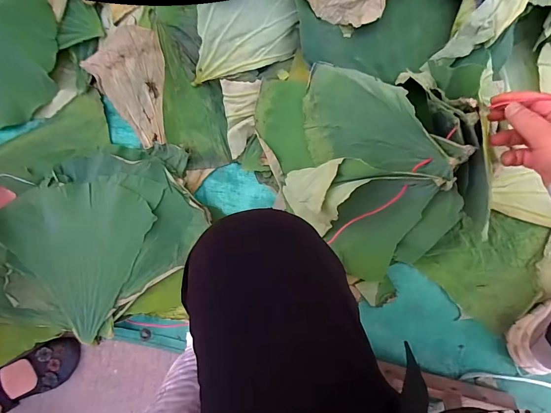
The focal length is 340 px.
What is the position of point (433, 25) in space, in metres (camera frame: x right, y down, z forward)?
(0.262, -0.300, 0.570)

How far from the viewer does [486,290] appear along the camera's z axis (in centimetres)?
58.3

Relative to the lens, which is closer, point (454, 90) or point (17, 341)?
point (454, 90)

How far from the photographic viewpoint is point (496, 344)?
58.4 cm

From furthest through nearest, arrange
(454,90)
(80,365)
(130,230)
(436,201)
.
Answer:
(80,365) > (130,230) > (454,90) > (436,201)

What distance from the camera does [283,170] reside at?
0.626m

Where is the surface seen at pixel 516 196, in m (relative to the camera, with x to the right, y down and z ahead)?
(0.396, -0.017, 0.564)

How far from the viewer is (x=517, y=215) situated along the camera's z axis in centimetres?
56.4

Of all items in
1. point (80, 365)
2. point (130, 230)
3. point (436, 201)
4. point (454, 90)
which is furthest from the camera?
point (80, 365)

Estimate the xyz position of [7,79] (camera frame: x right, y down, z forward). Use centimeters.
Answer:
(-54.7, -25.9, 70.1)

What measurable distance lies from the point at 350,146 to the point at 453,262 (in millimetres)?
271

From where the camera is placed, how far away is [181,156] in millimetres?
657

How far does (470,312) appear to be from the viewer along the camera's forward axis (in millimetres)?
590

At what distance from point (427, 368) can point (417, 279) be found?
6.17 inches

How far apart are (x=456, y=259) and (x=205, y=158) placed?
19.26 inches

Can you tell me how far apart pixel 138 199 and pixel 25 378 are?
43.0 centimetres

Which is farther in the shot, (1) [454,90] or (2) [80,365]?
(2) [80,365]

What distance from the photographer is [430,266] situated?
1.967 feet

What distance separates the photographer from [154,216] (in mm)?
612

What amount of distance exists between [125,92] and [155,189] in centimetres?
21.3

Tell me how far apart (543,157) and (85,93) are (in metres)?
0.772

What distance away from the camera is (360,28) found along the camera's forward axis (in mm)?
561

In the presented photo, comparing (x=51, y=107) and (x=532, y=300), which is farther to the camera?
(x=51, y=107)
